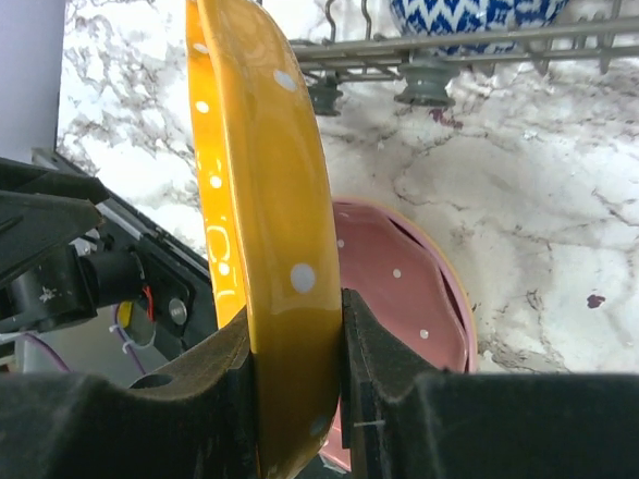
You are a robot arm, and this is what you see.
- Camera distance of point (594, 220), in m? Round it. Return JSON.
- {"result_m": 0.24}
- What's the range from the camera to point (635, 152), in m? Round it. Return JSON.
- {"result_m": 0.23}
- Can you tell me which is farther away, point (355, 72) or point (21, 219)? Return JSON.
- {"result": "point (355, 72)"}
- Point (302, 39): less than 0.2 meters from camera? Return JSON.
- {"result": false}
- Which one is closer to the lens, point (122, 354) or point (480, 87), in this image? Return JSON.
- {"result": "point (480, 87)"}
- Distance from point (594, 220) to point (480, 87), in m? Round it. Return JSON.
- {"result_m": 0.11}
